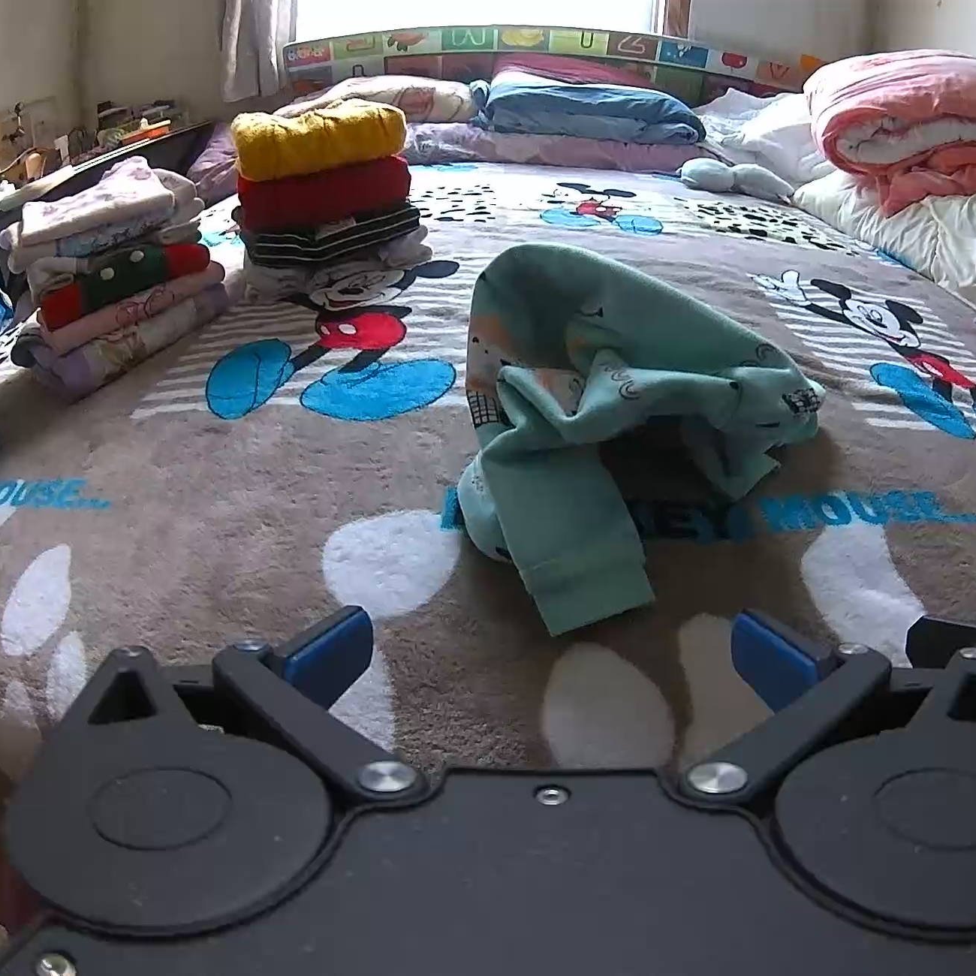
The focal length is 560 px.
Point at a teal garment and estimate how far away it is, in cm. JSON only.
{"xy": [581, 347], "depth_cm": 29.8}
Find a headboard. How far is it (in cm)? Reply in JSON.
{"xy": [698, 73], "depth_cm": 141.1}
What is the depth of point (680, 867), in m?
0.046
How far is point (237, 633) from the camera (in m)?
0.231
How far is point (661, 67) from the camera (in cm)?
139.9
